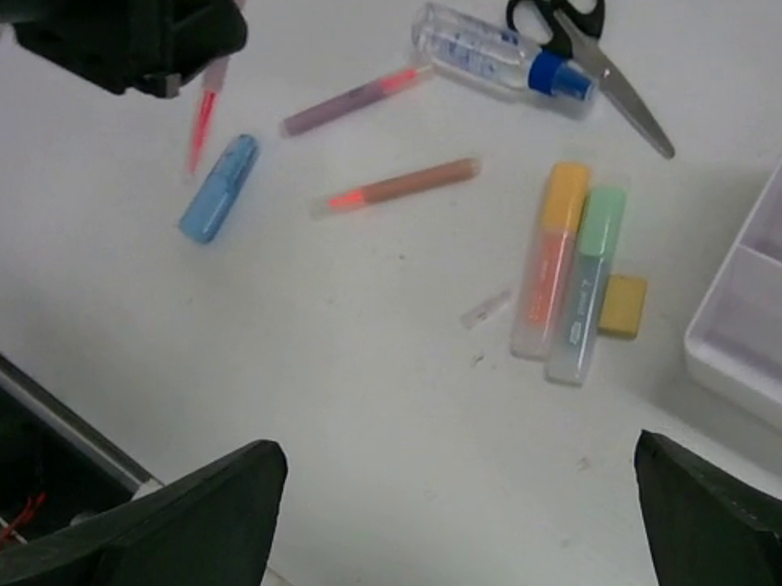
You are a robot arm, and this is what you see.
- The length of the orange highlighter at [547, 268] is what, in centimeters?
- 11.9cm
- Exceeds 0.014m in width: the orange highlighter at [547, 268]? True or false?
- true
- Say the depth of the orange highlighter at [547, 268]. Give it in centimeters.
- 37.3cm
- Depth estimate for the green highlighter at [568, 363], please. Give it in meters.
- 0.368m
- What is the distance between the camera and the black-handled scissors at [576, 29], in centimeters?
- 40.9cm
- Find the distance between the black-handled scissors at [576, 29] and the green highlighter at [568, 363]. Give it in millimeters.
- 220mm
